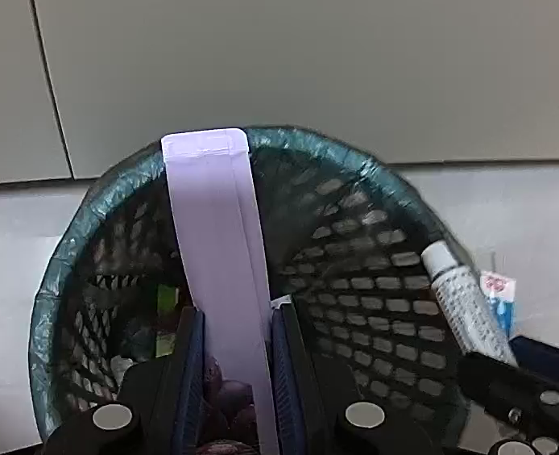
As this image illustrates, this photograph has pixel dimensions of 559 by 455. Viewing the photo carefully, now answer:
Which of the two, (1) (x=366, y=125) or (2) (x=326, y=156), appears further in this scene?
(1) (x=366, y=125)

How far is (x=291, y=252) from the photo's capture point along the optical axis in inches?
16.83

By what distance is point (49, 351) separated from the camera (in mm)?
239

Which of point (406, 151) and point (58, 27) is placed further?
point (406, 151)

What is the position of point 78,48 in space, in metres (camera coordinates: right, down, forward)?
(-0.103, -0.093, 0.230)

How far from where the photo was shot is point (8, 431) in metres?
0.430

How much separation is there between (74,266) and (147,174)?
68mm

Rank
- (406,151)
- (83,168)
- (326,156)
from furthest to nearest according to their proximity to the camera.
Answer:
1. (406,151)
2. (83,168)
3. (326,156)

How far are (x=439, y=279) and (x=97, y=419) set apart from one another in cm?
15.3

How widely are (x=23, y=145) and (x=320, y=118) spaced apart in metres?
0.223

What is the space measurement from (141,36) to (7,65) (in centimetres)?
7.8

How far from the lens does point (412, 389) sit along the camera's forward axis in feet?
1.152

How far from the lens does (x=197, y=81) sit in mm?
288

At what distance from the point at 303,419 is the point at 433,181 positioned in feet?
1.961

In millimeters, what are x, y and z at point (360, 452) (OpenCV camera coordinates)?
(13, 36, 73)

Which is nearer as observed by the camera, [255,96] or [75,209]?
[255,96]

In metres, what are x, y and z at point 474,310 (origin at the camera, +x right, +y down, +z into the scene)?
(0.076, 0.032, 0.180)

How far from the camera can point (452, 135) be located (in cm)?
44.3

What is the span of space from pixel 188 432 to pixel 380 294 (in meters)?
0.323

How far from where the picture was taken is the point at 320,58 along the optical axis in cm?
28.1

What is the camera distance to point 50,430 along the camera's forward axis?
0.225 meters

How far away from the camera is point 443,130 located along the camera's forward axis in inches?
16.87

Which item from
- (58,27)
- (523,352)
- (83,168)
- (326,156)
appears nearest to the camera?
(523,352)
